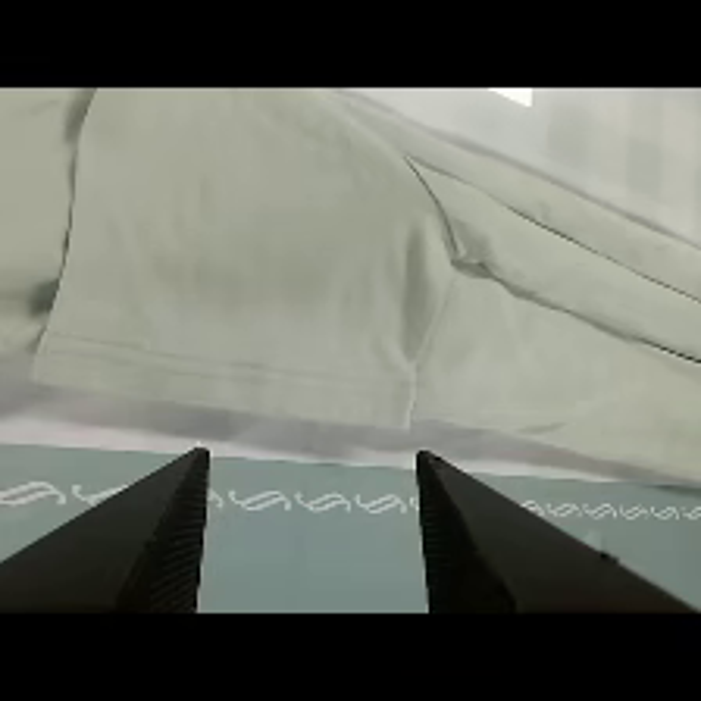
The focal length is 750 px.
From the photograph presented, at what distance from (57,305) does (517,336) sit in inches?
10.16

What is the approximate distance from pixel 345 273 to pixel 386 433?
8.3 centimetres

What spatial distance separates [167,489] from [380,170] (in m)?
0.318

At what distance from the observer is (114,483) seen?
12.07 inches

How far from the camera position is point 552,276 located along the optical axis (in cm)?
45.6

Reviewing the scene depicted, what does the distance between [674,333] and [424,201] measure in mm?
229

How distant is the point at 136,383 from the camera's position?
31.3 cm

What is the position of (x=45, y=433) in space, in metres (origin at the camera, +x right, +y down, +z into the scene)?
(-0.110, 0.028, 0.293)

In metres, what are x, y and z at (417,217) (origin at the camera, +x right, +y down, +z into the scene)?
(0.049, -0.078, 0.402)

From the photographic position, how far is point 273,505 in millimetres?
345

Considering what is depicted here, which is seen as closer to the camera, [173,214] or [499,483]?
[173,214]

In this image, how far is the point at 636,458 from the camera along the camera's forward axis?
49.0 centimetres

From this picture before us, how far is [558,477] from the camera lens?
449mm

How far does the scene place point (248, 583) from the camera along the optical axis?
33.5cm

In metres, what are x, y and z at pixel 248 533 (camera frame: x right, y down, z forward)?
(-0.035, 0.077, 0.337)

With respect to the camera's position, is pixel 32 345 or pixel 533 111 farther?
pixel 533 111

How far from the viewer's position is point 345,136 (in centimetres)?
38.0

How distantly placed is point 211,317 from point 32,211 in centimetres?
8.5

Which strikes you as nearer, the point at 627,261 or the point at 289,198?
the point at 289,198

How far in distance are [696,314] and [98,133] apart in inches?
16.70

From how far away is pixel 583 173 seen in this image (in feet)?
1.561
